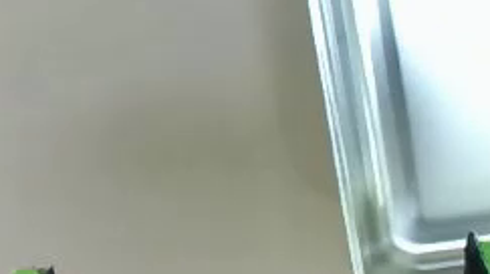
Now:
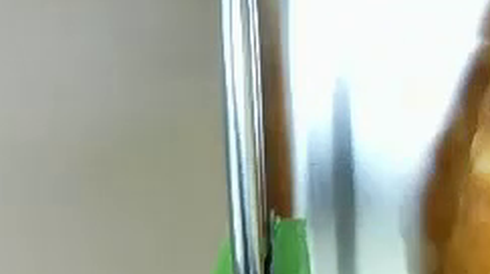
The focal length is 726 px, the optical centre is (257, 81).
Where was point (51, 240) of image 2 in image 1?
[217, 251]
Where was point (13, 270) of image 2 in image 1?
out of view
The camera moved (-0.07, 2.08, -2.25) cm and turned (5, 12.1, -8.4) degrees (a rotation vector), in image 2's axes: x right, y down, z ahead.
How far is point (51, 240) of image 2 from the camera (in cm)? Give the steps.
Same point in image 1: (217, 251)
Lens distortion: too large to triangulate
Depth by eye ≈ 32.0 cm
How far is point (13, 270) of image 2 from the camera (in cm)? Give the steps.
Same point in image 1: out of view, so can't triangulate
Depth by eye ≈ 31.9 cm
